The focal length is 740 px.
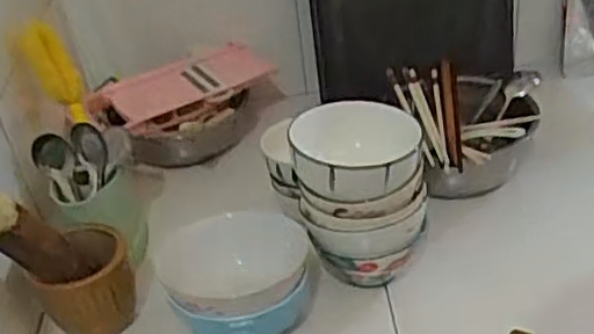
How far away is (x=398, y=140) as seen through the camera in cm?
73.2

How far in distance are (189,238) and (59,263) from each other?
0.128 meters

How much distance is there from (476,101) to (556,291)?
29.3 centimetres

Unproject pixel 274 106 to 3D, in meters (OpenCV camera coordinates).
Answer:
(-0.032, -0.089, 1.153)

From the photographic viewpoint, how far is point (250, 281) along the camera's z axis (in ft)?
2.477

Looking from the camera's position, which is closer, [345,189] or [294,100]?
[345,189]

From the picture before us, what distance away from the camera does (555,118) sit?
110.1cm

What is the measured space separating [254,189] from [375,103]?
0.349 m

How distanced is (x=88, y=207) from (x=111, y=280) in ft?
0.293

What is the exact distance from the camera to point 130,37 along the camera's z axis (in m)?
1.330

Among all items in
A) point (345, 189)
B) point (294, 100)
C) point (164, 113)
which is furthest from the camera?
point (294, 100)

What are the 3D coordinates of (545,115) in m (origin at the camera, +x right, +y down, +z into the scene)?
(0.372, -0.075, 1.098)

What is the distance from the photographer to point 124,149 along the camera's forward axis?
0.893 m

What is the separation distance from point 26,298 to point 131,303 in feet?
0.336

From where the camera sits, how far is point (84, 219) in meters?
0.789

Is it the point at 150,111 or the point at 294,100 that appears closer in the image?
the point at 150,111

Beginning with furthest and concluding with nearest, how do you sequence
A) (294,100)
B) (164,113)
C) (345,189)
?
(294,100) > (164,113) > (345,189)

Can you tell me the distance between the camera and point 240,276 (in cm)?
75.6

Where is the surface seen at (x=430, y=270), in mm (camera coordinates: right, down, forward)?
(181, 141, 981)

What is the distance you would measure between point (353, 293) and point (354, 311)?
2.2cm

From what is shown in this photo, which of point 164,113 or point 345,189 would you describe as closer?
point 345,189

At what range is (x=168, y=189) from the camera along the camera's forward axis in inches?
41.52

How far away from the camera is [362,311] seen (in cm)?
79.9
